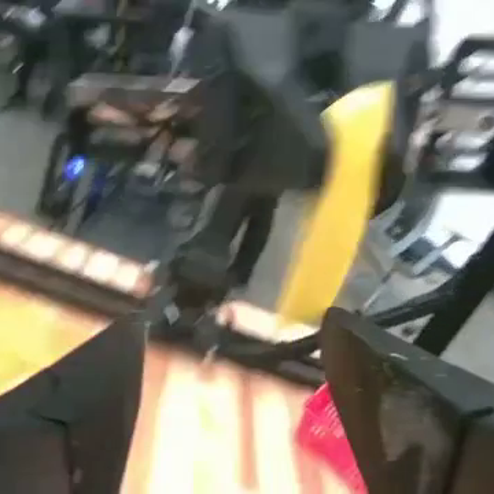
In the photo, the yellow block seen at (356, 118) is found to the right of the gripper.
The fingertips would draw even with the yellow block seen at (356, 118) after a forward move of 1.9 centimetres.
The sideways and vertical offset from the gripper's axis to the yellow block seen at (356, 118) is 3.0 centimetres right and 4.9 centimetres up.
